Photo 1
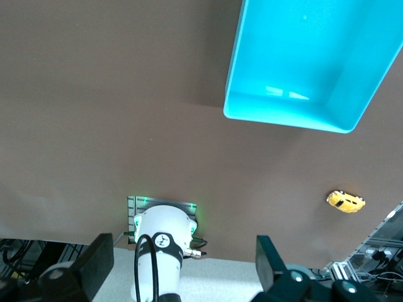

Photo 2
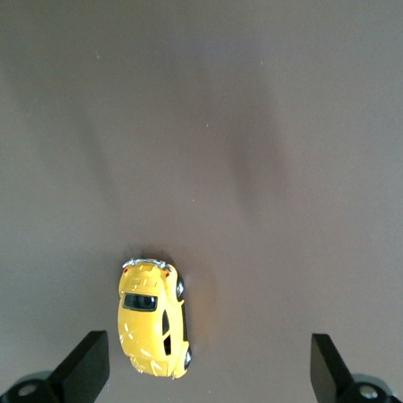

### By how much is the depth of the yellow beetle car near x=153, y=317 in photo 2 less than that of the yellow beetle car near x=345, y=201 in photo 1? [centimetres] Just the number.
40.8

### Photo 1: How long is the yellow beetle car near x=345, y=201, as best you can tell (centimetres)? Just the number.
9.8

